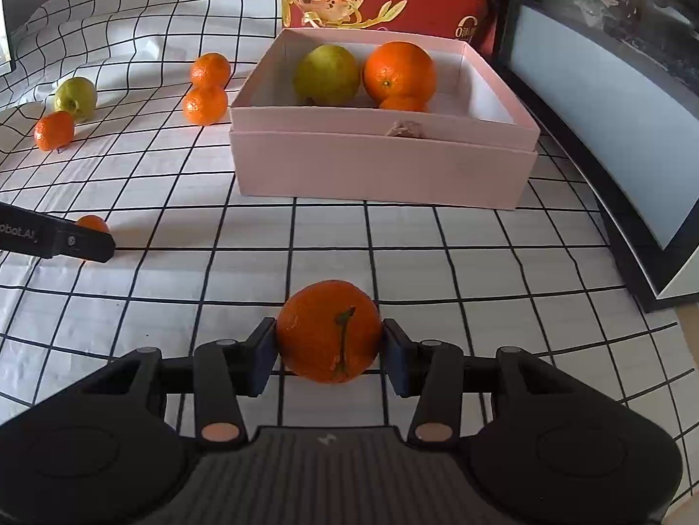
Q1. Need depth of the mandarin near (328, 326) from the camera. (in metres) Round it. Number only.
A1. 0.12

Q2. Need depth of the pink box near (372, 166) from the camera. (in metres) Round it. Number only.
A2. 0.22

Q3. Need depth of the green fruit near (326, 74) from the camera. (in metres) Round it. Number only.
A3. 0.29

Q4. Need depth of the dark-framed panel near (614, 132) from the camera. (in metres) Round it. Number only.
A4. 0.20

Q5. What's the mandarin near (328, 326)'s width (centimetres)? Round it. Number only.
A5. 4

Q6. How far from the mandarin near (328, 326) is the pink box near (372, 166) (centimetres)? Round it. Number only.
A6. 13

